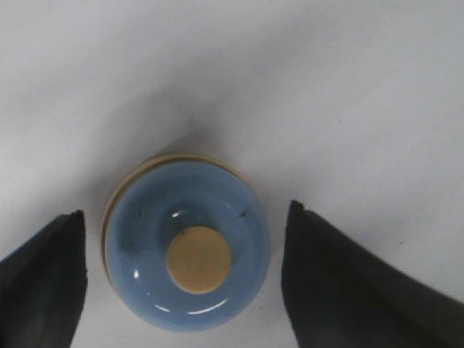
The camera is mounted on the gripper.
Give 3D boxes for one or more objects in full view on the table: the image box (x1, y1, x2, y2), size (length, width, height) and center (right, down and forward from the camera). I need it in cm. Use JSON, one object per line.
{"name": "blue round lid jar", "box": [102, 154, 269, 331], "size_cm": [5.5, 5.4, 4.2], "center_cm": [-1.7, 2.1, 15.4]}

